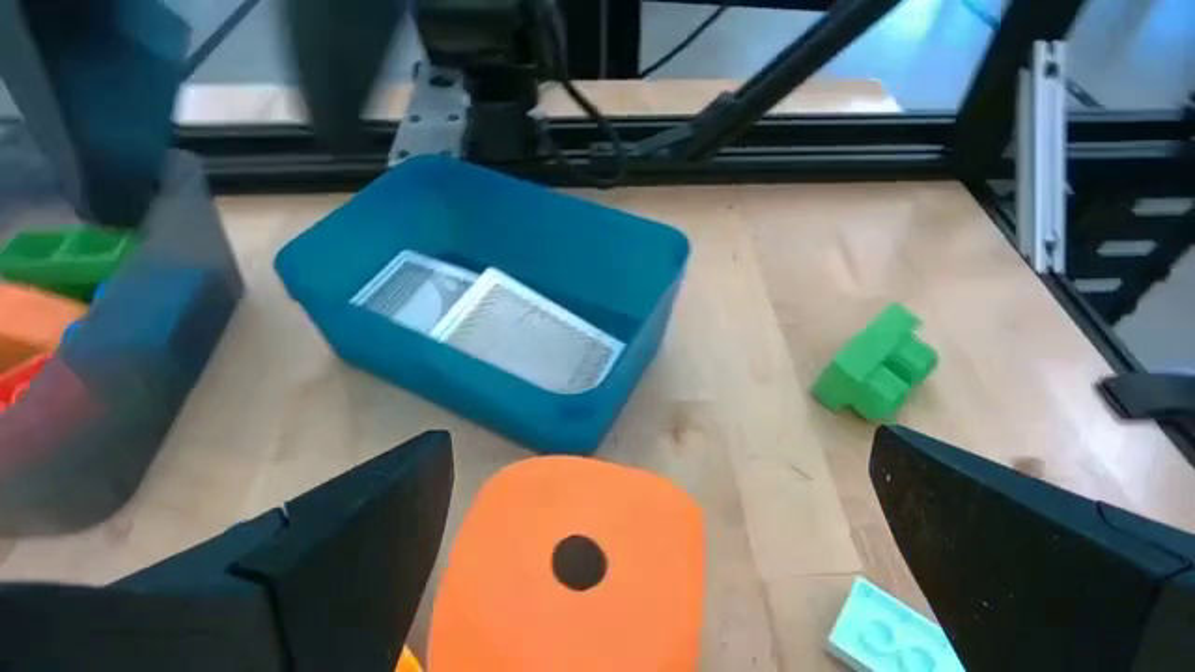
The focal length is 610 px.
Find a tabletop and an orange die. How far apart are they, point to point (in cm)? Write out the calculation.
Tabletop: pixel (785, 280), depth ≈ 39.4 cm
Orange die: pixel (568, 559), depth ≈ 18.6 cm
Difference across the image ≈ 16.8 cm
Depth difference = 39.4 - 18.6 = 20.8 cm
Distance = √(difference across the image² + depth difference²) = √(16.8² + 20.8²) = 26.7 cm
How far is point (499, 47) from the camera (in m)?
0.393
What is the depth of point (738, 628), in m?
0.248
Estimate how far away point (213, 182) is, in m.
0.448
